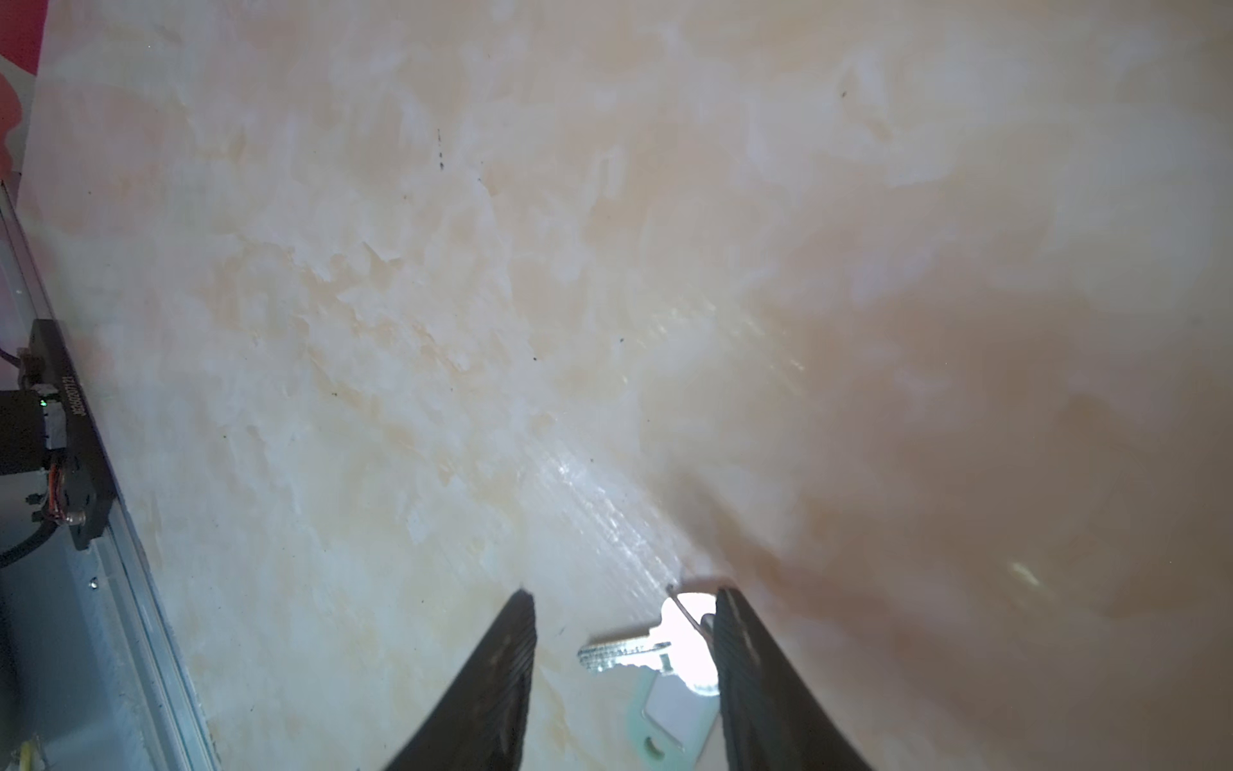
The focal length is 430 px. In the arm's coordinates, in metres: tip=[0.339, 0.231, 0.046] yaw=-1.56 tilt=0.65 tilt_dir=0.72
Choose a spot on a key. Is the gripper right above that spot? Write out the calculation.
Key: pixel (674, 649)
Spot straight below the gripper: (670, 556)
Offset right in the image ≈ 0.001 m
Offset up in the image ≈ -0.025 m
Image right, in the arm's axes = (cos(yaw), sin(yaw)) = (cos(-1.56), sin(-1.56)) = (0.011, -1.000)
Image up, in the arm's axes = (-sin(yaw), cos(yaw)) = (1.000, 0.011)
Move = offset right · image right + offset up · image up = 0.001 · (0.011, -1.000) + (-0.025) · (1.000, 0.011) = (-0.025, -0.001) m
Goal = tip + move = (0.339, 0.231) + (-0.025, -0.001) = (0.314, 0.230) m
Distance to move = √((-0.025)² + (-0.001)²) = 0.025 m
Lined up (within 0.02 m)? 0.025 ≥ 0.02, so no
